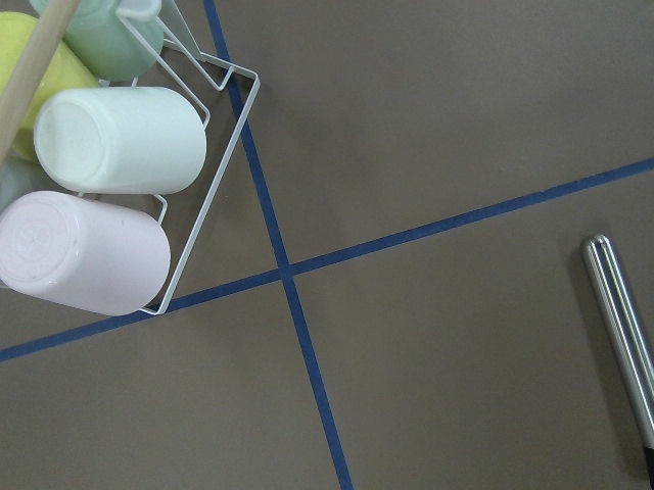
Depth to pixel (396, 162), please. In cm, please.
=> About 42 cm
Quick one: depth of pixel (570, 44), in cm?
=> About 43 cm
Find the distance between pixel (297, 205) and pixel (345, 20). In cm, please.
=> About 18 cm
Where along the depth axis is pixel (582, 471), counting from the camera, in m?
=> About 0.39 m
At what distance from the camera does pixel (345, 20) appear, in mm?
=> About 435 mm
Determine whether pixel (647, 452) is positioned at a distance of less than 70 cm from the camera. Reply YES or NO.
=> YES
